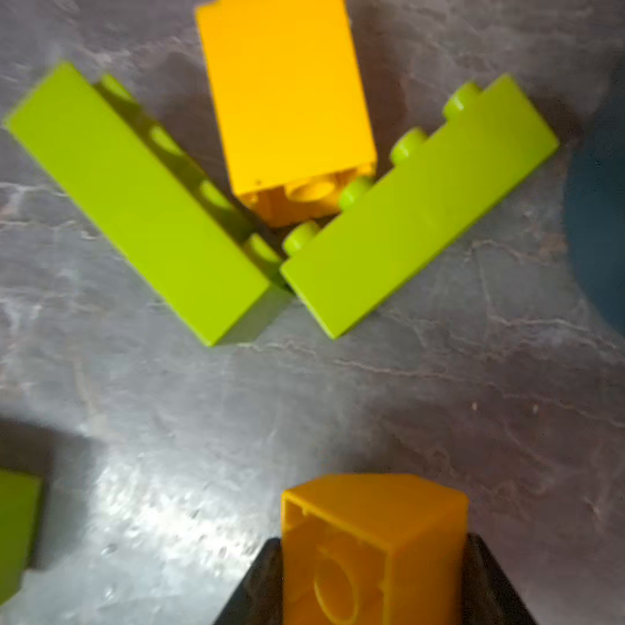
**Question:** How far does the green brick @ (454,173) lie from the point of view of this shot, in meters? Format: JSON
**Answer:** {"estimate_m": 0.084}

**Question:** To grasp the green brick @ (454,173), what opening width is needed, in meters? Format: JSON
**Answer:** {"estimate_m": 0.019}

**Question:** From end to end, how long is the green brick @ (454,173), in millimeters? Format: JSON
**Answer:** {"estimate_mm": 62}

